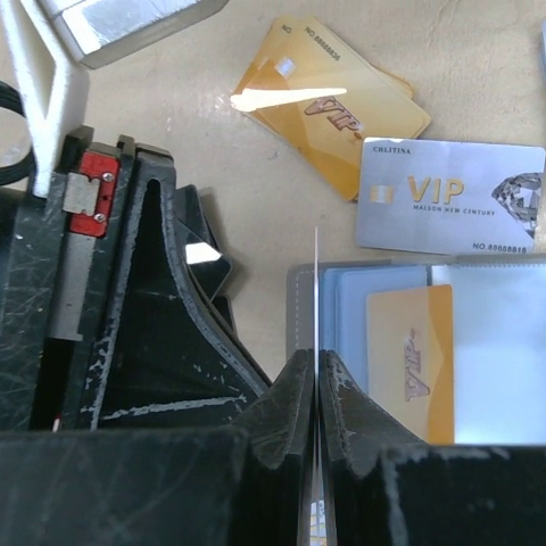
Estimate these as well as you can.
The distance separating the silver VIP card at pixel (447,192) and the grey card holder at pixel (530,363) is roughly 9 centimeters.
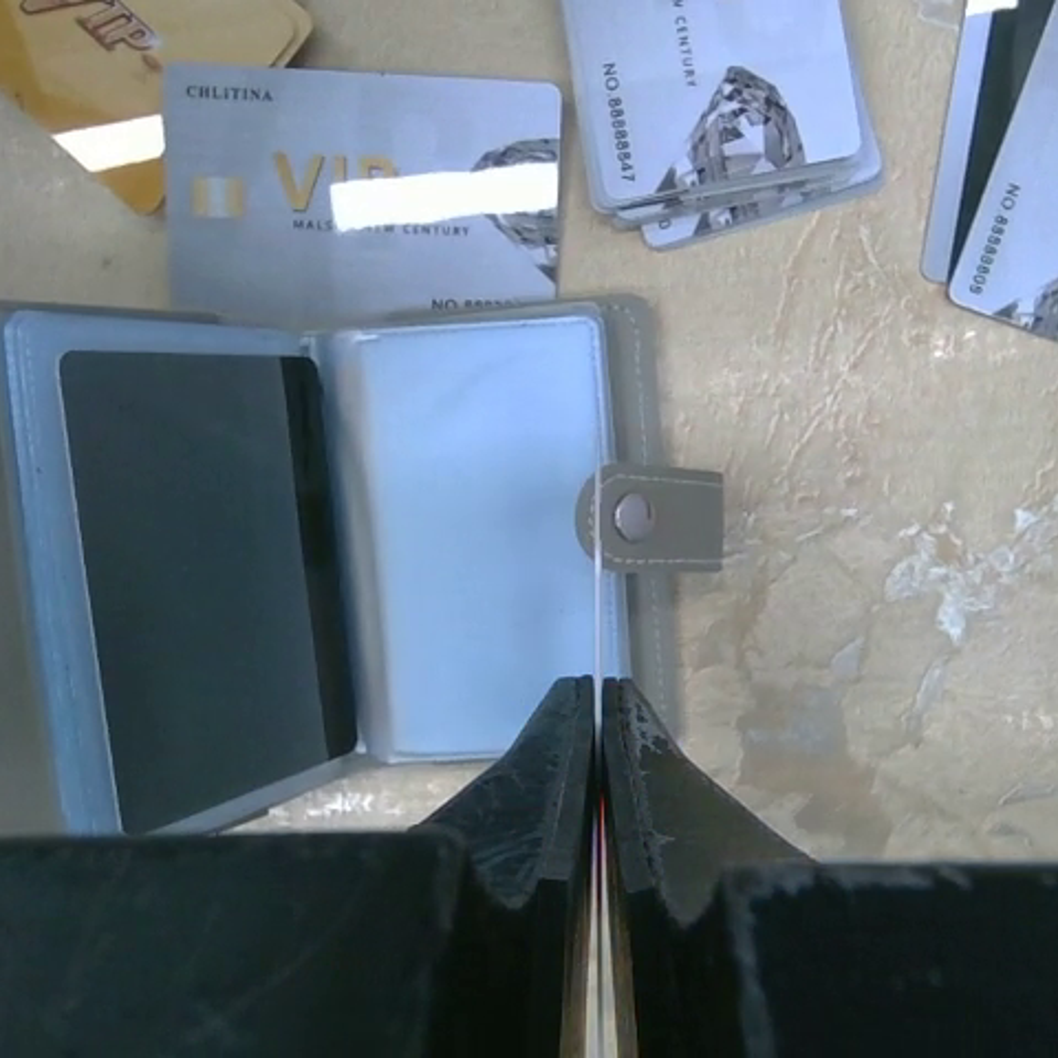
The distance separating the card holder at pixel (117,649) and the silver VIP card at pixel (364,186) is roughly 11 centimeters.
